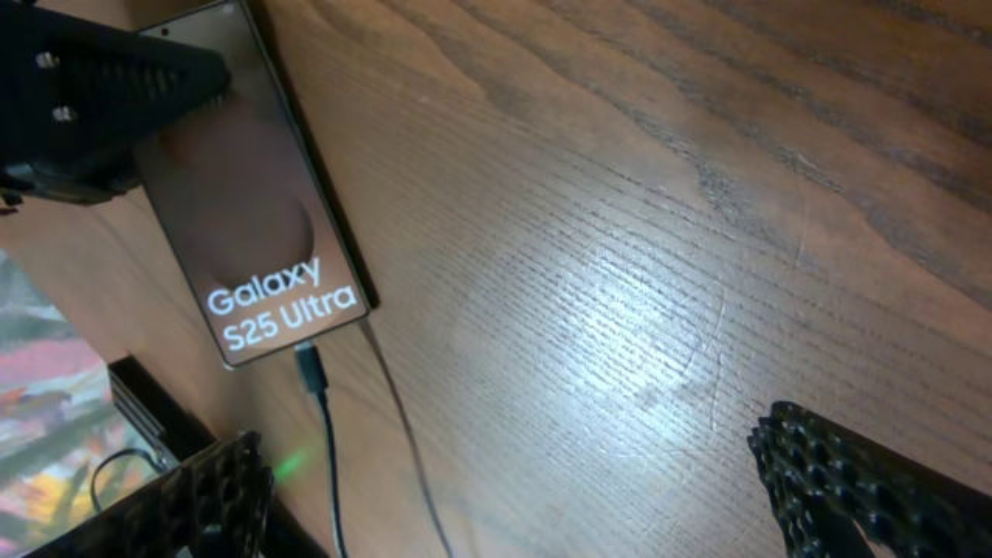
Across and up/down, how far is the phone from where the TCP is pointing? Tell me briefly.
Adjust 12.6 centimeters left and 2.1 centimeters up.

How far ahead of your fingertips is the phone, counting only the way the gripper faces? Tell me briefly.
16.4 centimeters more.

